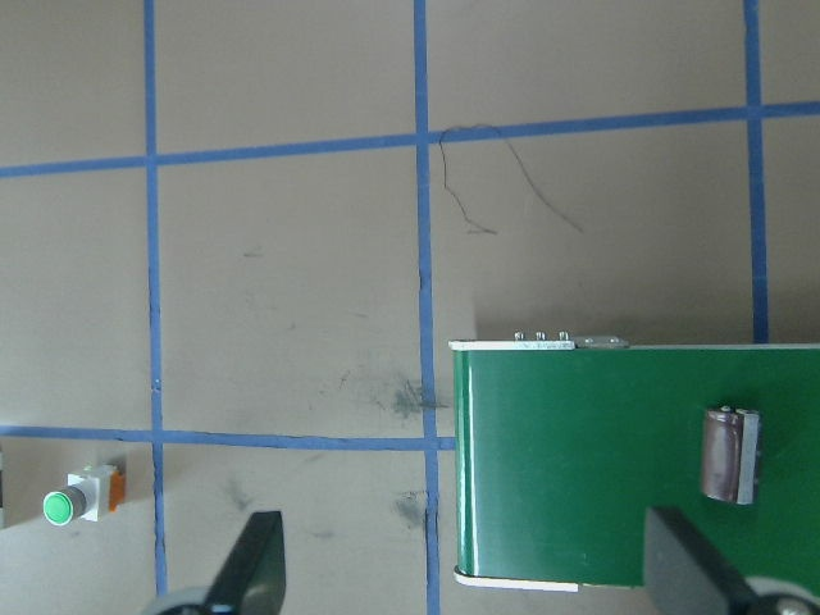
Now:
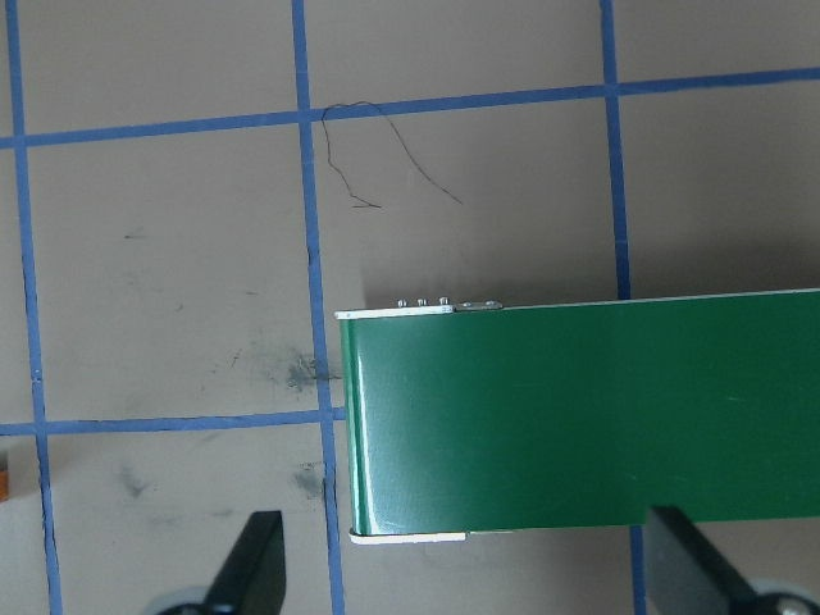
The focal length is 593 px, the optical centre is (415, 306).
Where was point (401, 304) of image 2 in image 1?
[518, 336]
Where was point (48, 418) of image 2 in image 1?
[164, 427]
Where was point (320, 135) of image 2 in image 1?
[437, 157]
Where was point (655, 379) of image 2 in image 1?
[801, 434]
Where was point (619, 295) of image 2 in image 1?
[755, 337]
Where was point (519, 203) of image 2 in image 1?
[646, 232]
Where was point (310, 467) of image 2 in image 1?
[412, 495]
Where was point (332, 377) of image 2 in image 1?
[439, 405]
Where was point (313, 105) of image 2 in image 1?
[431, 127]
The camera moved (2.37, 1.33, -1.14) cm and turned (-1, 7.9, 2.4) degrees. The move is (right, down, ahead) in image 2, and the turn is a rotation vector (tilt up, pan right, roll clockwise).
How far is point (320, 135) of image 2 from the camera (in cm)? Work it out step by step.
Same point in image 1: (437, 157)
Lens distortion: small
Corrected for the turn = (437, 157) rotated by (1, -7.9, -2.4) degrees = (348, 146)
Shift in x = 348 - 320 = 28 px
Pixels from centre = 348 - 415 = -67 px
Depth = (focal length × move right - pixels from centre × move ahead) / shift = (593 × 2.37 - (-67) × (-1.14)) / 28 = (1405.41 - 76.38) / 28 = 1329.03 / 28 = 47.5 cm
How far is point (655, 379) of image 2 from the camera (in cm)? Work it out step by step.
Same point in image 1: (801, 434)
Lens distortion: small
Corrected for the turn = (801, 434) rotated by (1, -7.9, -2.4) degrees = (697, 401)
Shift in x = 697 - 655 = 42 px
Pixels from centre = 697 - 415 = 282 px
Depth = (focal length × move right - pixels from centre × move ahead) / shift = (593 × 2.37 - 282 × (-1.14)) / 42 = (1405.41 - (-321.48)) / 42 = 1726.89 / 42 = 41.1 cm
